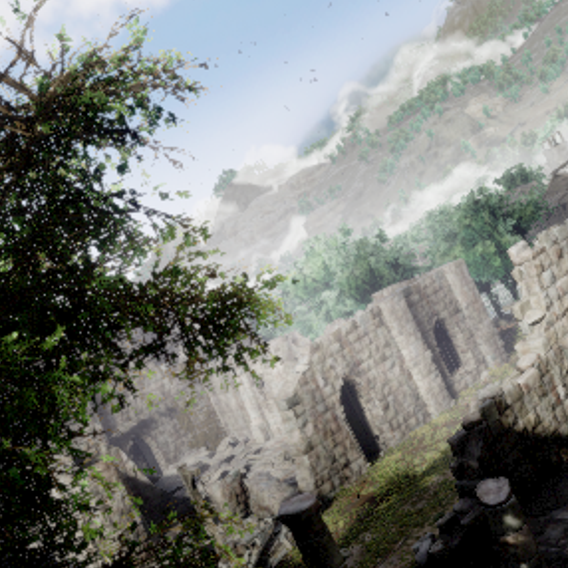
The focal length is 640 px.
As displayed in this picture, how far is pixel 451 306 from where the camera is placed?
106 ft

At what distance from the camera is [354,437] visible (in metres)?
26.9

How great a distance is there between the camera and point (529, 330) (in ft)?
54.4

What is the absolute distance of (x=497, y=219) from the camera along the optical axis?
3673 cm

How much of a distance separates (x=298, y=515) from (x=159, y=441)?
36339mm

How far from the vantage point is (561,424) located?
15.6 meters

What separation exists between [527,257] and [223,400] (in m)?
31.2

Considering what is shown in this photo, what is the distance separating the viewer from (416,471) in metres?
24.3

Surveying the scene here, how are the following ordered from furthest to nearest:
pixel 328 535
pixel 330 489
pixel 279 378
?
pixel 279 378, pixel 330 489, pixel 328 535

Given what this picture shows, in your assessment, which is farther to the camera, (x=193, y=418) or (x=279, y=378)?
(x=193, y=418)

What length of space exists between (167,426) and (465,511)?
106 ft

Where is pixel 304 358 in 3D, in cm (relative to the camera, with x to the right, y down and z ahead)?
(84, 328, 2712)

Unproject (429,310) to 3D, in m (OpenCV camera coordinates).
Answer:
(7.06, 1.42, 31.39)

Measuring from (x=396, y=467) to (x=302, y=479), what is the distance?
12.5ft

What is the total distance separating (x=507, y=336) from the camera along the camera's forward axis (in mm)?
38654

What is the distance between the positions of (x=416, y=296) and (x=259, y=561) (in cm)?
1474

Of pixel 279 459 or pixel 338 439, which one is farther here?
pixel 279 459

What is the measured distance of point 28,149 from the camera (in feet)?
11.4

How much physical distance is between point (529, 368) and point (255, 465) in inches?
936

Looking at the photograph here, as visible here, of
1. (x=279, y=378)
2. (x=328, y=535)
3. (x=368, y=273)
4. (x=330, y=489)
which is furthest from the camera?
(x=368, y=273)

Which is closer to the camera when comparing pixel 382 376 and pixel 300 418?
pixel 300 418

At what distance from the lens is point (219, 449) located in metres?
42.6

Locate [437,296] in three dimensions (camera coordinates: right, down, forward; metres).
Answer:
(7.56, 0.76, 31.95)
